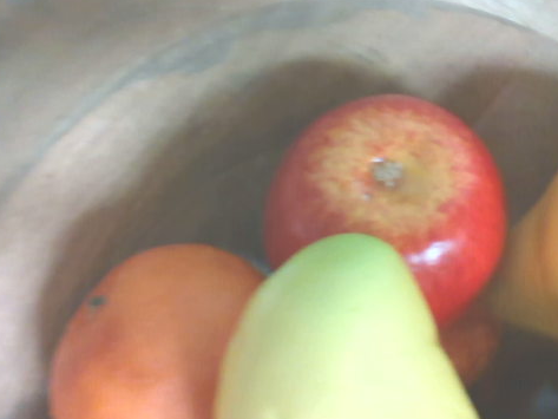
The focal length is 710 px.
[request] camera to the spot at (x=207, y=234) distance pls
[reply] 26.0 centimetres
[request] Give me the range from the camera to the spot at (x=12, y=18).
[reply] 19.7 centimetres
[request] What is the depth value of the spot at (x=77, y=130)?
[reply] 22.7 centimetres
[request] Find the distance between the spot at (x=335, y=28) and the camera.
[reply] 23.6 centimetres
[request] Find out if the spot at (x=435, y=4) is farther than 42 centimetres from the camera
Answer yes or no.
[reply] no
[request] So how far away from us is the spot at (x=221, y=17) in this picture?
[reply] 22.4 centimetres
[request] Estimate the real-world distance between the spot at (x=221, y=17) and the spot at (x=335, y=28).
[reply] 3.9 centimetres
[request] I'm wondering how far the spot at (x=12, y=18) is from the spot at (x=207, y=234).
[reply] 10.0 centimetres
